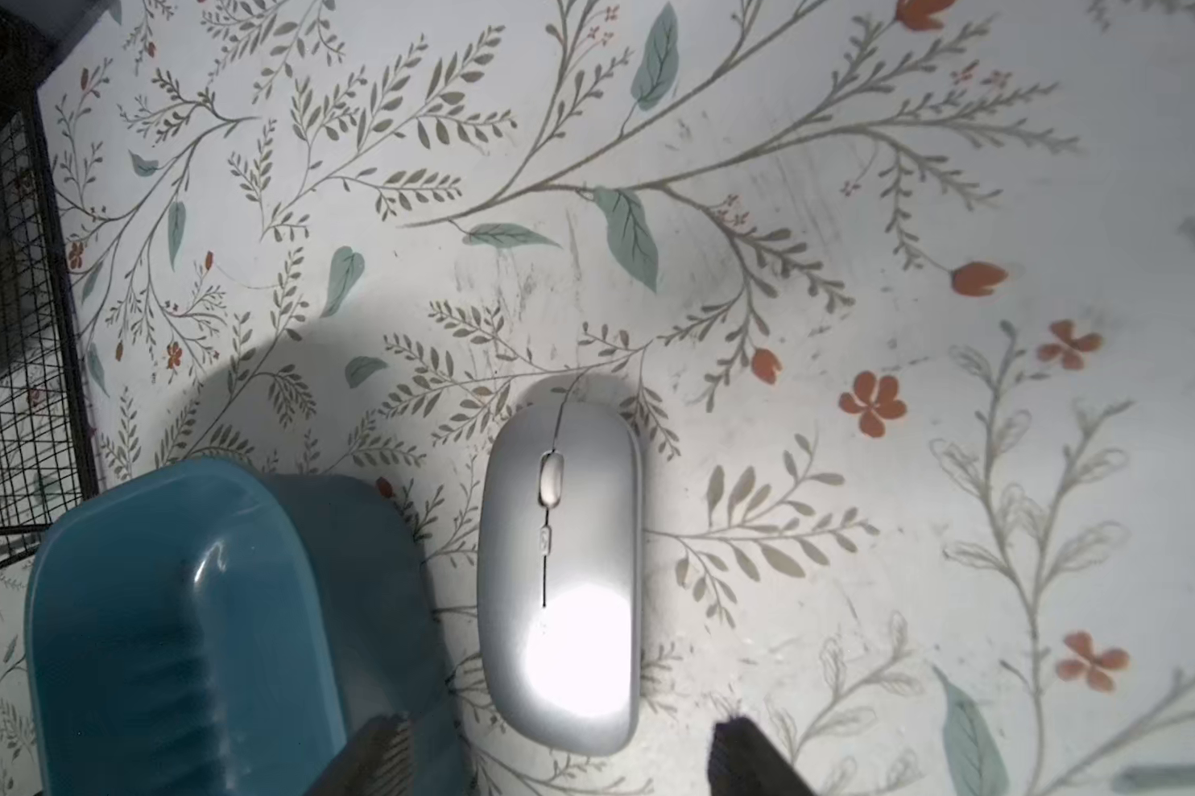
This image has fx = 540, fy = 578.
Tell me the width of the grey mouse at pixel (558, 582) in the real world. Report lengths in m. ~0.056 m
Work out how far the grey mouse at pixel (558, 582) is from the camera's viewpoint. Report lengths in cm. ~17.3 cm
